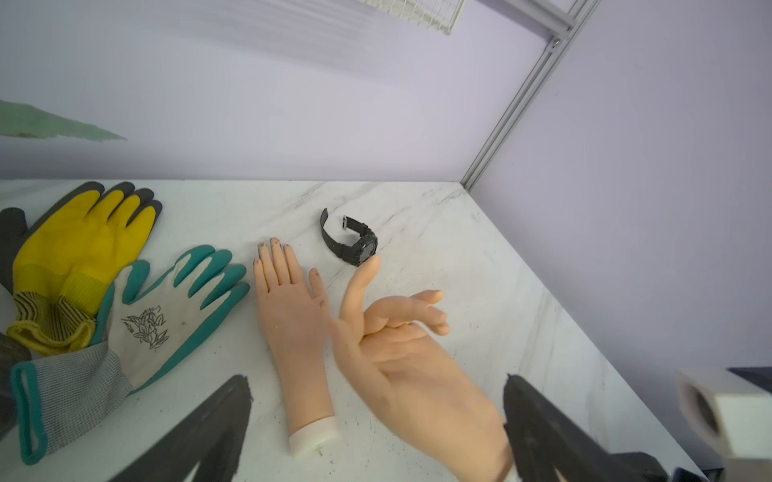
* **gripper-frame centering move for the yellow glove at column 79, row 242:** Left by 13 inches / down by 2 inches
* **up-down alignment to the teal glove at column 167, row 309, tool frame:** Down by 4 inches
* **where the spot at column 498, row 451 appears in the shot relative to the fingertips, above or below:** Below
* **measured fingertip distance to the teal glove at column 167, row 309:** 12 inches
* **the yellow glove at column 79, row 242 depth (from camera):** 12 inches
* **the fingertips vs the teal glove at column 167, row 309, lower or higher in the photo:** Lower
